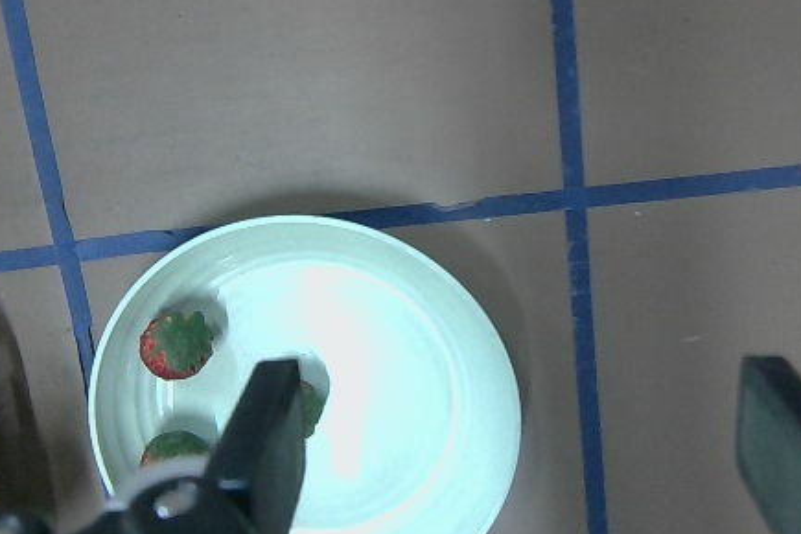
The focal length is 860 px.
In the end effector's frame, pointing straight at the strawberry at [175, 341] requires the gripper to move down.
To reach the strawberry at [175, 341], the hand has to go left.
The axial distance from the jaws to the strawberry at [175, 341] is 20.2 cm.
